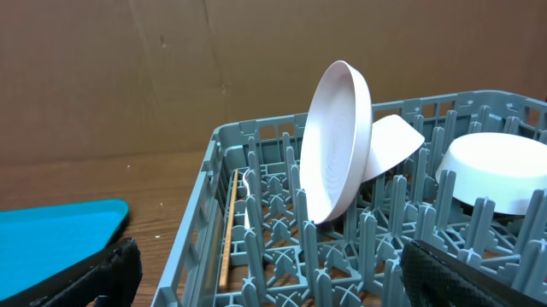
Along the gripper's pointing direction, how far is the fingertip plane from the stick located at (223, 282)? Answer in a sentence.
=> Along the gripper's pointing direction, the stick located at (223, 282) lies ahead of the fingertips by 12.0 centimetres.
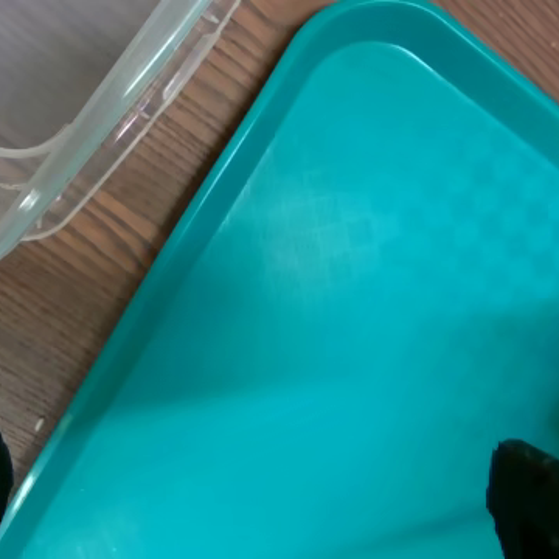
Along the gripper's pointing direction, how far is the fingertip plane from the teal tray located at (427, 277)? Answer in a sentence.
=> Along the gripper's pointing direction, the teal tray located at (427, 277) lies ahead of the fingertips by 14.2 centimetres.
